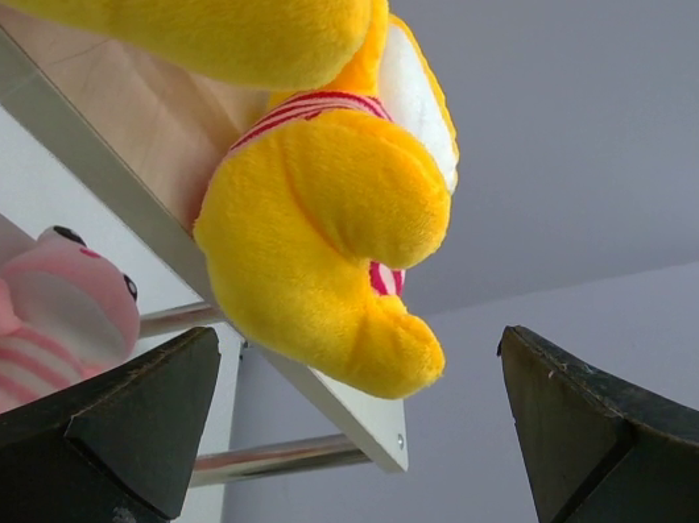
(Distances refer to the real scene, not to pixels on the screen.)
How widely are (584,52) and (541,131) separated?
9.7 centimetres

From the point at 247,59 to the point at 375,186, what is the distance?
0.052 meters

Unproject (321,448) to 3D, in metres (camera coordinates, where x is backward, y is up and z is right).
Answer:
(-0.382, -0.140, -0.021)

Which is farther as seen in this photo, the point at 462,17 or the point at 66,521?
the point at 462,17

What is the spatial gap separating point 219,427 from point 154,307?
0.710 feet

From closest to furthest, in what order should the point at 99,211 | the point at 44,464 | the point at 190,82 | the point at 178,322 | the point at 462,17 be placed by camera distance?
the point at 44,464 → the point at 190,82 → the point at 462,17 → the point at 178,322 → the point at 99,211

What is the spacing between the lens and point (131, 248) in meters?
0.686

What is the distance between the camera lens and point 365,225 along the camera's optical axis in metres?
0.141

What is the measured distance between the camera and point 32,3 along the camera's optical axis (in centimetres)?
9.5

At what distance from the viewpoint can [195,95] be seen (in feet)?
0.622

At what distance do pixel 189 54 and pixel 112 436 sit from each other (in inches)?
2.82

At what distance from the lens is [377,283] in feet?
0.551

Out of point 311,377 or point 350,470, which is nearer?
point 311,377

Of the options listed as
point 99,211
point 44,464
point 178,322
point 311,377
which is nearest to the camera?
point 44,464

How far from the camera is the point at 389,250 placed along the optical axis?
0.143 m

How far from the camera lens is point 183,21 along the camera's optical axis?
0.093 meters

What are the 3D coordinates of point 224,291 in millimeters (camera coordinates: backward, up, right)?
(-154, -9, -37)

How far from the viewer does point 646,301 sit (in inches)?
29.90

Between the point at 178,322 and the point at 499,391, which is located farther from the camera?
the point at 499,391

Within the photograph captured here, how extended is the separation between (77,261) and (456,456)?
561mm

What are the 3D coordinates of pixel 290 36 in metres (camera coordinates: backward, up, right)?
(-0.091, 0.039, -0.010)

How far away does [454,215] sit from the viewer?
0.689m

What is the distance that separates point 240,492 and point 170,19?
82.2cm
